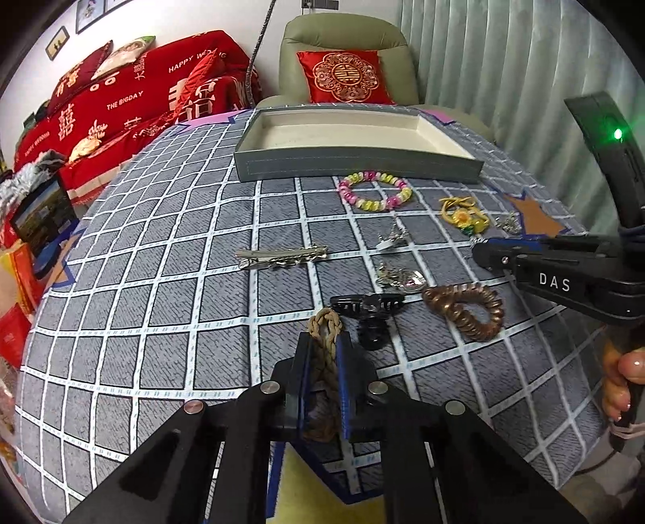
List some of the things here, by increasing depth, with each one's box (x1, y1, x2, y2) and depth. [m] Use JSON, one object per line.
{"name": "brown spiral hair tie", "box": [422, 283, 504, 341], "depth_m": 0.125}
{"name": "black hair claw clip", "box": [331, 293, 404, 351], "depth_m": 0.128}
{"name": "silver hair clip", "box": [376, 264, 428, 294], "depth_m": 0.157}
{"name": "silver hair clip", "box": [235, 245, 328, 270], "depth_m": 0.169}
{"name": "silver hair clip", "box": [376, 221, 410, 251], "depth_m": 0.188}
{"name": "yellow flower hair tie", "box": [439, 197, 490, 237], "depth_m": 0.196}
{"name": "colorful bead bracelet", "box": [338, 171, 412, 211], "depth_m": 0.209}
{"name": "silver hair clip", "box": [495, 214, 522, 236], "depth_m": 0.215}
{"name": "gray shallow box", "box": [235, 104, 483, 183], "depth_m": 0.313}
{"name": "red cushion", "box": [297, 50, 395, 105], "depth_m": 0.876}

